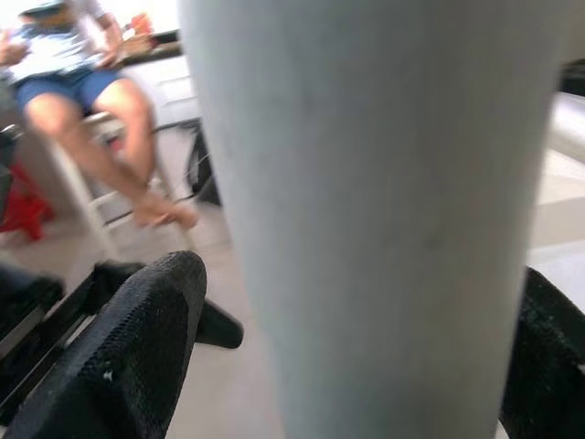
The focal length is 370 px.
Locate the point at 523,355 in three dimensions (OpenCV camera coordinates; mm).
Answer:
(41, 24, 66)

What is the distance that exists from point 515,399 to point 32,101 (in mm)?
1265

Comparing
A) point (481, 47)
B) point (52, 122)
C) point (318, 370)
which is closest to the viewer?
point (481, 47)

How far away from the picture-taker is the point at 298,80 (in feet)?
0.146

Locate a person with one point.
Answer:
[81,81]

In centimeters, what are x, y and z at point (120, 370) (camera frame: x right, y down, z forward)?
(-2.7, 2.4, 5.9)

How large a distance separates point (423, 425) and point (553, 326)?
0.090ft

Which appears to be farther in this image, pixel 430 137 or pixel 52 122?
pixel 52 122

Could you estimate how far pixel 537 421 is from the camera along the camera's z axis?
6.6 cm

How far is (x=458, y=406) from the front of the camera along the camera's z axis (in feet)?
0.205

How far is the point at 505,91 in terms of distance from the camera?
4.4 cm

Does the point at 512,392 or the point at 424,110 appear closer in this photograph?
the point at 424,110

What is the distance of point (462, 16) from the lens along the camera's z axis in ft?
0.127

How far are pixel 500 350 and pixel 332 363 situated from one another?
0.029 meters

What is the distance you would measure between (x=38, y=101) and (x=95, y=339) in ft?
3.967

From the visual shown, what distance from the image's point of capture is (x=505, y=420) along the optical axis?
73mm

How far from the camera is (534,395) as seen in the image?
0.066 m

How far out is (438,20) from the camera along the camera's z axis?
3.8cm
